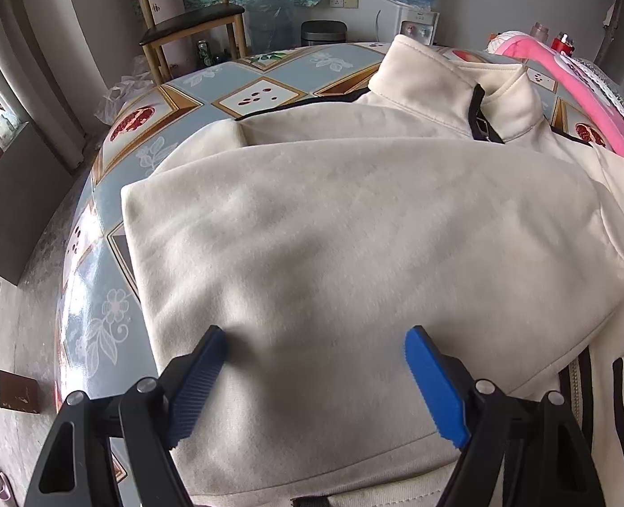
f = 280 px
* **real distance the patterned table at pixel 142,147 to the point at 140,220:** 103 millimeters.
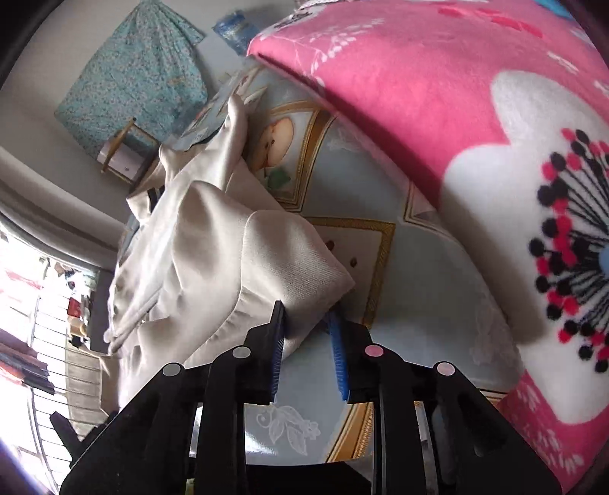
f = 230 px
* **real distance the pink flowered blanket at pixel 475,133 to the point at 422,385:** 132 millimeters.
